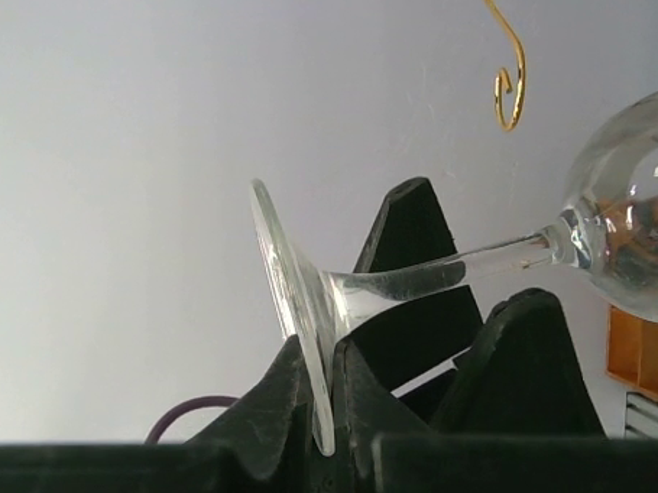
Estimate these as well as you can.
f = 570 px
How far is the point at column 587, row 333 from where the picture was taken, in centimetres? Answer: Around 74.8cm.
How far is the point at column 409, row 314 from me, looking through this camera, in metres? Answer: Around 0.185m.
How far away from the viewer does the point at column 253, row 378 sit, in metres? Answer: Around 0.763m.
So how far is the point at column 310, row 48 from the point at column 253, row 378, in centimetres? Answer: Around 45.0cm.
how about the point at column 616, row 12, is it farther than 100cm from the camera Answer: No.
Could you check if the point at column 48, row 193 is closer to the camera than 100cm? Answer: Yes.
